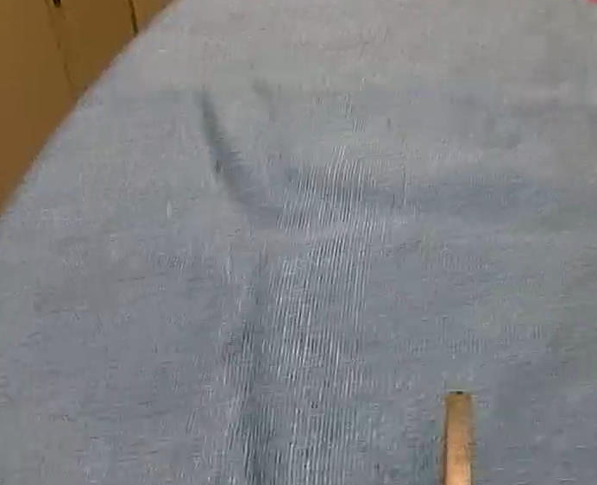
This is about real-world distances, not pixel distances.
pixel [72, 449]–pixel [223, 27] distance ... 29 cm
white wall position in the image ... no white wall in view
